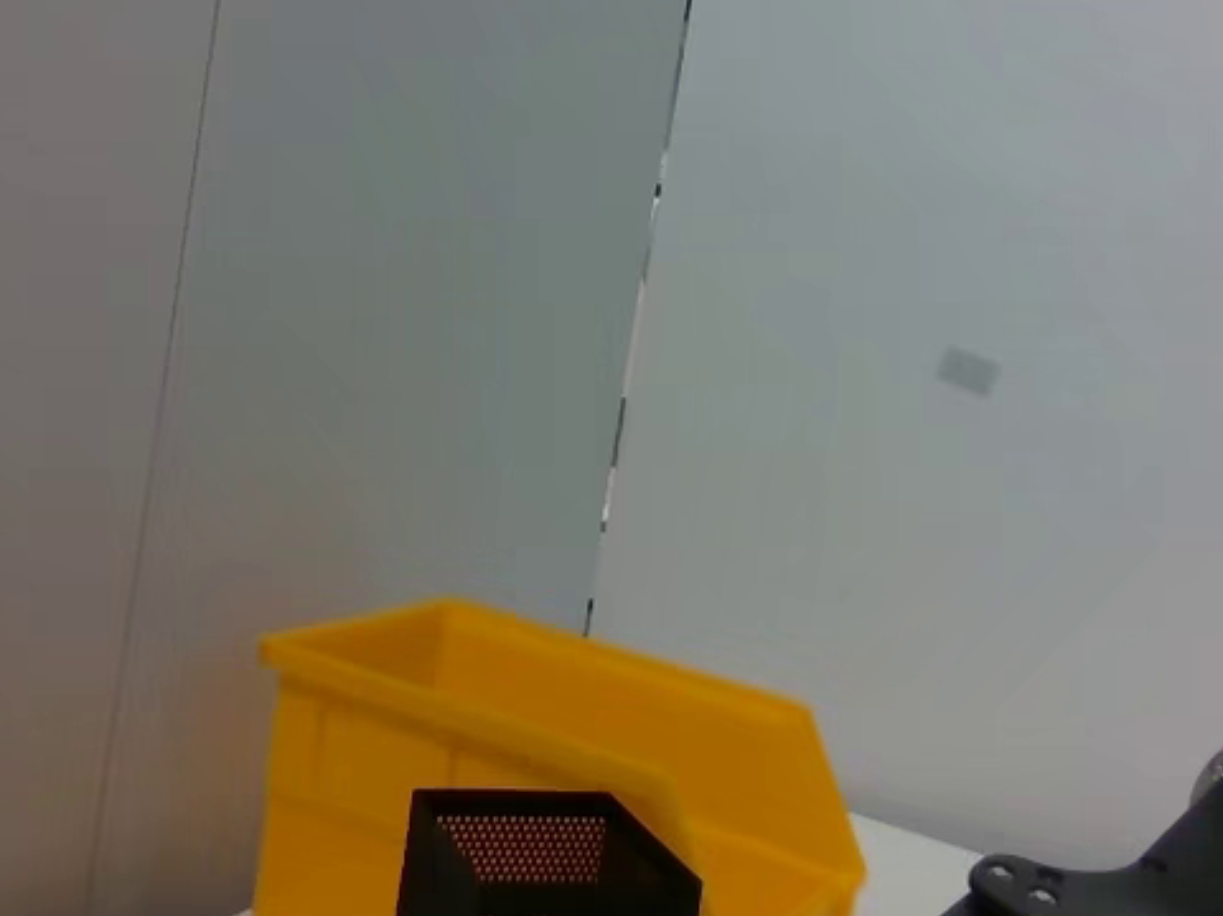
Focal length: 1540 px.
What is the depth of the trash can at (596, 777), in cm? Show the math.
True size ≈ 22.6 cm
Edges: (268, 777), (832, 777)
Size in the image = 832 - 268 = 564 px
Depth = focal length * true size / size in the image = 1540 * 22.6 / 564 = 61.7 cm
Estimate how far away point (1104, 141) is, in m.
0.852
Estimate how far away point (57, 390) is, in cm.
56.4
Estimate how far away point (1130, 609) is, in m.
0.850
